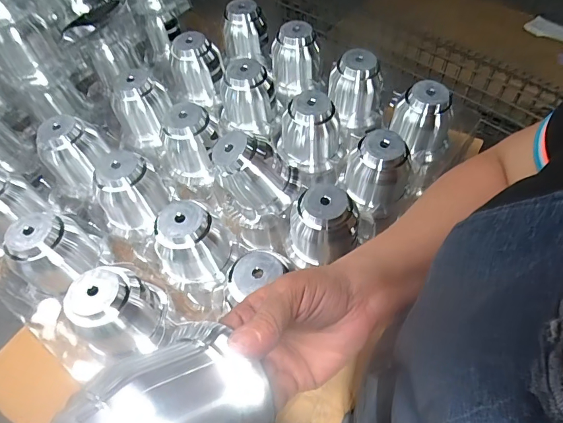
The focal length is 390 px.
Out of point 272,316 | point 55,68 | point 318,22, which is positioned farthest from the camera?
point 318,22

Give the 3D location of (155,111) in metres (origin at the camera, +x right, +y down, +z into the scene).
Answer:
(-0.176, -0.139, 0.573)

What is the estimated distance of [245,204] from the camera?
1.566 ft

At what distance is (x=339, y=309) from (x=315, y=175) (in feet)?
1.075

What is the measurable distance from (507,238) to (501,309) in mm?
37

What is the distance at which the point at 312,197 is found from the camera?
0.412m

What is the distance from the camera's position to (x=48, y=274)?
425 mm

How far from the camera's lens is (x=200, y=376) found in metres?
0.209

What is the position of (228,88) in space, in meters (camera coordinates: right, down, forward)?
(-0.071, -0.164, 0.546)

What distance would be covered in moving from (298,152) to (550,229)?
1.226 ft

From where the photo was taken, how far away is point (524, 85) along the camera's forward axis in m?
1.305

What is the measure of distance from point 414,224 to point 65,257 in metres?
0.364

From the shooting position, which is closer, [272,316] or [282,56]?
[272,316]

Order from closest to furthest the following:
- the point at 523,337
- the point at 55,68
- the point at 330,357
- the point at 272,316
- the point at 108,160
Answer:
the point at 523,337 → the point at 272,316 → the point at 330,357 → the point at 108,160 → the point at 55,68

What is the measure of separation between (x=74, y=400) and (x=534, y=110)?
1548 millimetres

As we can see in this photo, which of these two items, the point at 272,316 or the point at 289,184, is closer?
the point at 272,316

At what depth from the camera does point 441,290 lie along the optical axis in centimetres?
21.6

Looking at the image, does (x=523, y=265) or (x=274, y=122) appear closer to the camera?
(x=523, y=265)

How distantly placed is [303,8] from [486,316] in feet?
6.817

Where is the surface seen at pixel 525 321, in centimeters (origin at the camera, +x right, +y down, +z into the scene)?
(11.1, 5.0, 17.0)

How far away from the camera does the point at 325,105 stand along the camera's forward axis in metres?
0.496

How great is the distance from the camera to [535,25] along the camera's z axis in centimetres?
223.6

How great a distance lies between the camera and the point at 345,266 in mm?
267
